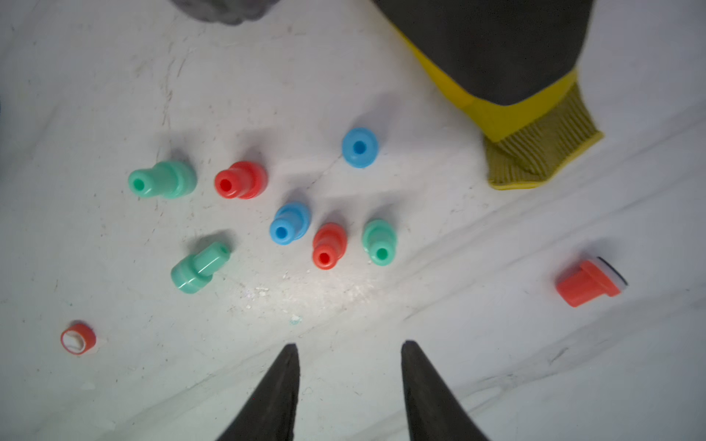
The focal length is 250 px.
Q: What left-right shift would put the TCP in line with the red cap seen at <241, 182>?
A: 2.8 inches left
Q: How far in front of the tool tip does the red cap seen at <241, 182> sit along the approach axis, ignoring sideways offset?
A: ~3.5 inches
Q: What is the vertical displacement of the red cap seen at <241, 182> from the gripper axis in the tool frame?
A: 1.3 inches up
